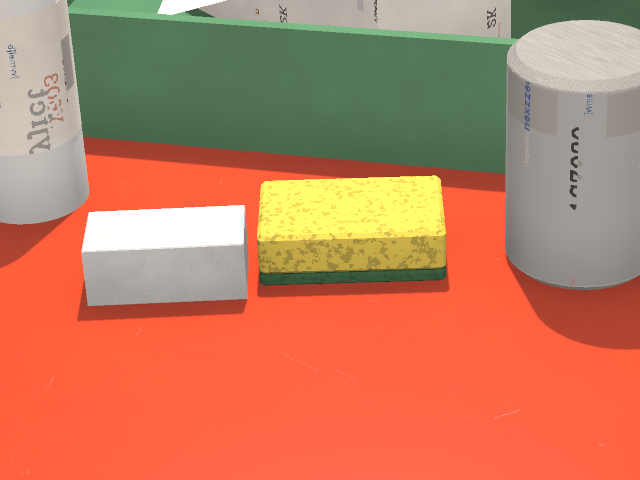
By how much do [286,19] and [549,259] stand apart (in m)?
0.30

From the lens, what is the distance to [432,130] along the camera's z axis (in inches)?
38.56

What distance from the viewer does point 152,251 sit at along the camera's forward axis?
2.850 ft

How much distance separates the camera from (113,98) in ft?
3.35

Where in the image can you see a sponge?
[351, 230]

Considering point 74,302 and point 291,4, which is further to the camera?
point 291,4

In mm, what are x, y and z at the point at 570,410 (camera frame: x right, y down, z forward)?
(108, 73, 795)

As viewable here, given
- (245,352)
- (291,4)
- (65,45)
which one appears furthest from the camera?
(291,4)

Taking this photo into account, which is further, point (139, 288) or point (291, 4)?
point (291, 4)

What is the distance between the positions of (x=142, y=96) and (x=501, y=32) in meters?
0.23

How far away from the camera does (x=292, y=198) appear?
0.91 metres

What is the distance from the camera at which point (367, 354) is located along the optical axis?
83.9cm

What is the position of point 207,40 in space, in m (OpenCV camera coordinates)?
(-0.060, -0.106, 0.988)

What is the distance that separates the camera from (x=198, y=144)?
102.2 cm

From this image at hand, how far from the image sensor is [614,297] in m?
0.87

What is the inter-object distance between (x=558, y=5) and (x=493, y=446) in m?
0.46

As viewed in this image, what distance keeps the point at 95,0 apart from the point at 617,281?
0.47 metres

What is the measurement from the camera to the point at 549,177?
85.0 centimetres
